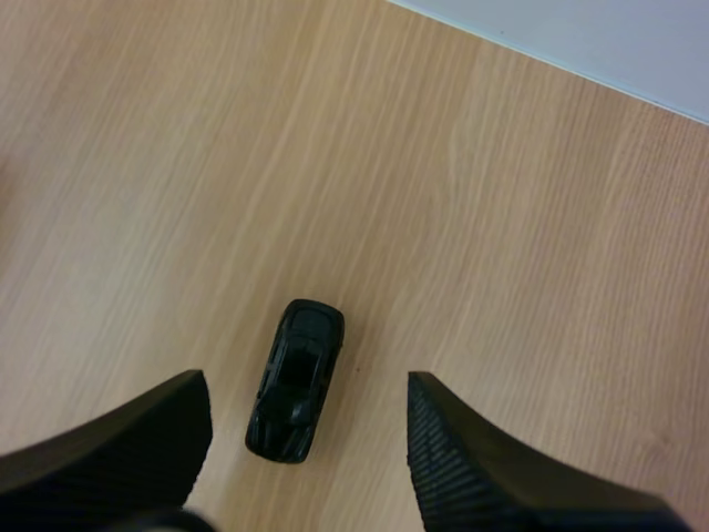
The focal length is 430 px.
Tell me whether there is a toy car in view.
Yes, there is one.
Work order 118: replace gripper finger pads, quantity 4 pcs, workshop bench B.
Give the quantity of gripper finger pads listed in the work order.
The work order lists 4 pcs of gripper finger pads.
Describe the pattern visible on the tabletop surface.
The surface has a light brown wood grain with fine streaks running along it.
Guess how far the point at 654,171 is from the lens. In inches, please. No need to be exact.
9
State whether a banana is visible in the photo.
No, there is no banana in the photo.
